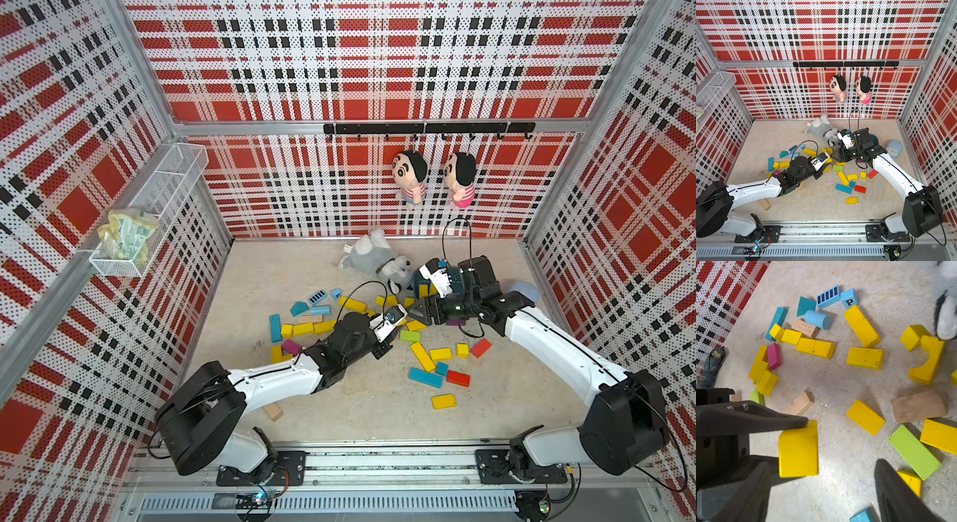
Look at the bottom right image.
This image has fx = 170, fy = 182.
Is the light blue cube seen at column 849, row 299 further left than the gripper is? no
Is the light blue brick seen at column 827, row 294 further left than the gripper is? no
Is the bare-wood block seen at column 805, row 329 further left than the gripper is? yes
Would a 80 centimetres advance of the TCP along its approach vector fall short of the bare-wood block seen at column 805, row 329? no
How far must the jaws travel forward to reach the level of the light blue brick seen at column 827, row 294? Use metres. That'd be 0.370 metres.
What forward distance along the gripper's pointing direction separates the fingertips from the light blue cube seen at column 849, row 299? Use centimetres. Approximately 31.3 centimetres.
